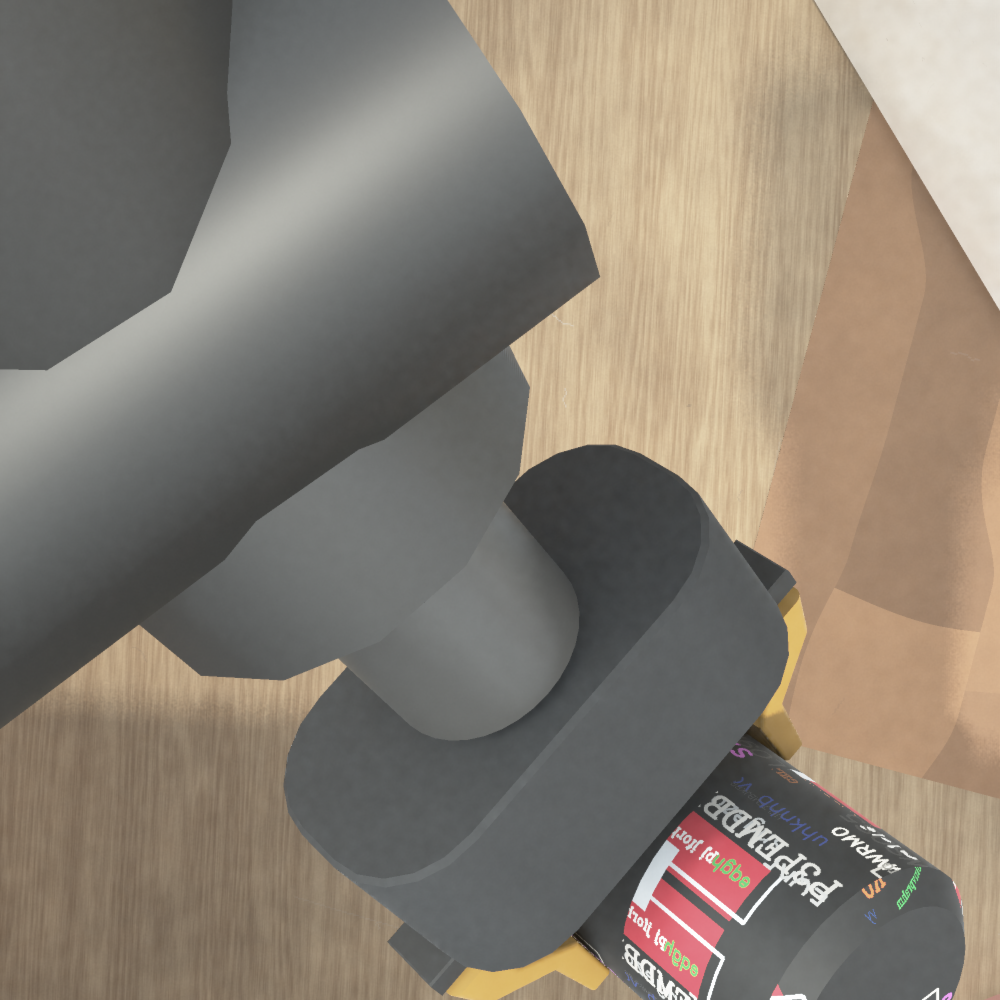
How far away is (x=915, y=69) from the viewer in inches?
24.22

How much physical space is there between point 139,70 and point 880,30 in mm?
466

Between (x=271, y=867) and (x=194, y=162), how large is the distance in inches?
19.34

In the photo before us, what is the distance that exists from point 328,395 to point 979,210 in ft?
1.421

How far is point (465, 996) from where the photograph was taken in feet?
1.300

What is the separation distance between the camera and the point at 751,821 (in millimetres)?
401

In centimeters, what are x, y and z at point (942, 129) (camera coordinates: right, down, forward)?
(15.1, -12.6, 62.4)

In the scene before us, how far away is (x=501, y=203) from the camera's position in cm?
24.7

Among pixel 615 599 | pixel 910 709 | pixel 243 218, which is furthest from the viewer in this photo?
pixel 910 709

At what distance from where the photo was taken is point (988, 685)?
68.0cm

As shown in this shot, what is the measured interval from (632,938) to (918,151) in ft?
1.176

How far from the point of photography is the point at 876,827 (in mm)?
408

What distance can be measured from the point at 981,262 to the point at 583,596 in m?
0.351

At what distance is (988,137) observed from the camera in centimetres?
58.7

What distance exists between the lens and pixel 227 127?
9.02 inches

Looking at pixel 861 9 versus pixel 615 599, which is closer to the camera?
pixel 615 599

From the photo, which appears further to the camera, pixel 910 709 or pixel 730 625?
pixel 910 709

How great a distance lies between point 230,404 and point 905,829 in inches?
19.33

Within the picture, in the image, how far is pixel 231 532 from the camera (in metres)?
0.272

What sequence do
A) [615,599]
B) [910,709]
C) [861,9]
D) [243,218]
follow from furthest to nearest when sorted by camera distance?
[910,709] > [861,9] > [615,599] > [243,218]

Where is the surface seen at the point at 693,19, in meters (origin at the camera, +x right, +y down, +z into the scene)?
(0.072, -0.178, 0.679)

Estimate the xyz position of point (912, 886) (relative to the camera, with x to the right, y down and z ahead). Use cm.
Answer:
(8.7, 8.2, 38.8)

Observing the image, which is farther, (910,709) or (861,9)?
(910,709)
